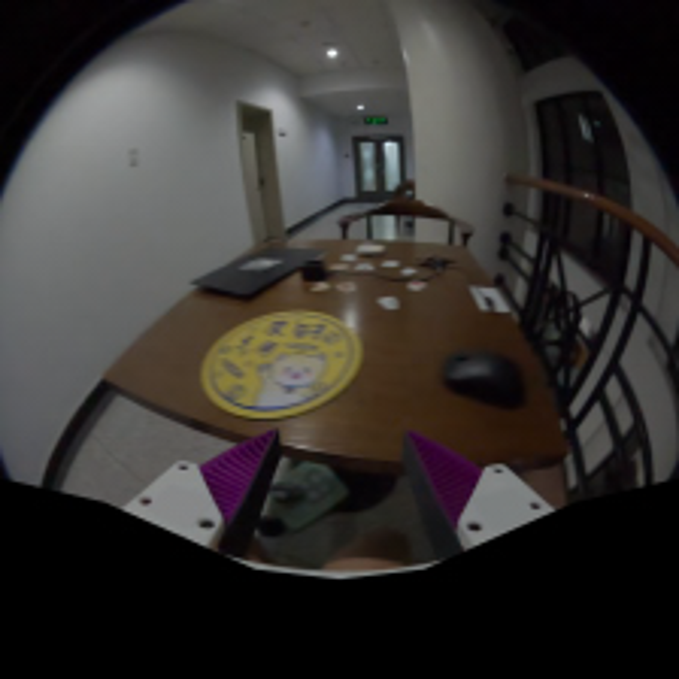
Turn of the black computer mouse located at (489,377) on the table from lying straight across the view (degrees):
24
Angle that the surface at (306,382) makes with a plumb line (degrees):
90
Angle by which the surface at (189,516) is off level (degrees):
30
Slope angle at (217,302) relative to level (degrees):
0
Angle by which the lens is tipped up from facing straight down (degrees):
55
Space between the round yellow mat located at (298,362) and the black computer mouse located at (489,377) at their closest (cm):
10.4
